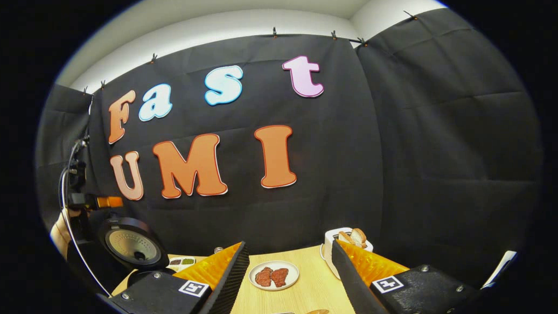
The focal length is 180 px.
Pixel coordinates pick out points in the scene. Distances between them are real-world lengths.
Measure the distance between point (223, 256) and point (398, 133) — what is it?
895 millimetres

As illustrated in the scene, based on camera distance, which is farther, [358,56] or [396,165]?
[358,56]

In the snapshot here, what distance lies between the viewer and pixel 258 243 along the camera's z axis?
2.515 feet

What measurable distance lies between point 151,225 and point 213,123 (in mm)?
760

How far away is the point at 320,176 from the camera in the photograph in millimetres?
788

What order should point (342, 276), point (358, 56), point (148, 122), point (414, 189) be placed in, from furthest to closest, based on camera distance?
point (358, 56) → point (148, 122) → point (414, 189) → point (342, 276)

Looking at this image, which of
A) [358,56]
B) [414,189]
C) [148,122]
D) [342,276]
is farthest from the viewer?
[358,56]

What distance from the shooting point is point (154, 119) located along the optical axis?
697mm

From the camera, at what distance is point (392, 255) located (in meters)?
0.65

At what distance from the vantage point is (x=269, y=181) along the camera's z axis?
76.4 centimetres

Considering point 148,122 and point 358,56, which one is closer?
point 148,122

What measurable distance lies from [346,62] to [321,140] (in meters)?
0.57

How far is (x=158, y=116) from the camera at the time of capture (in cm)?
70.0

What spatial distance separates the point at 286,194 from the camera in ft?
2.54

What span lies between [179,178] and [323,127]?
29.31 inches

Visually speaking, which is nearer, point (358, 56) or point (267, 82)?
point (267, 82)

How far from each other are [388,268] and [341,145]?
0.77 metres

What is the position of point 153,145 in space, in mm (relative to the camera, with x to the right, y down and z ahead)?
(-635, -77, 699)

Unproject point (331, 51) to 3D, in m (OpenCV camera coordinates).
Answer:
(0.294, -0.706, 0.794)

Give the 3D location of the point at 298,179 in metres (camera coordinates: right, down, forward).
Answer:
(0.090, 0.118, 0.779)

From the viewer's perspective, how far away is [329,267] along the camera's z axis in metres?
0.54

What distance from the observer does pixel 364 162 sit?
809 millimetres

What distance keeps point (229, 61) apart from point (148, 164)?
71.7 cm
